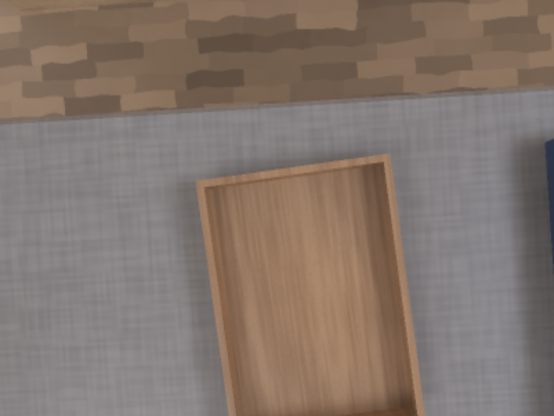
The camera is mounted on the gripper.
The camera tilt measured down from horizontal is 86°.
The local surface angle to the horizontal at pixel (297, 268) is 0°.
